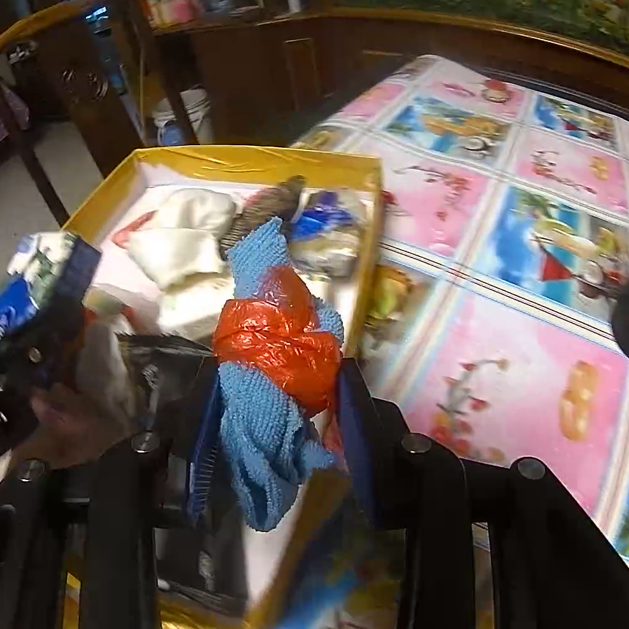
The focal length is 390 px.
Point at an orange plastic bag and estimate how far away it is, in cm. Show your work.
Pixel: (269, 332)
Edges: (245, 299), (324, 409)
Span in the image = √((324 - 245)² + (409 - 299)²) = 135 px
Actual span ≈ 4.0 cm
Depth = focal length · actual span / span in the image = 390 · 4.0 / 135 = 11.6 cm
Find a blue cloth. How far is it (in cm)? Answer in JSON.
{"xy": [273, 448], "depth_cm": 9.2}
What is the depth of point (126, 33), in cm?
175.6
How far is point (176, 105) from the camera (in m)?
0.869
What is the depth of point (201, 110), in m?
1.801
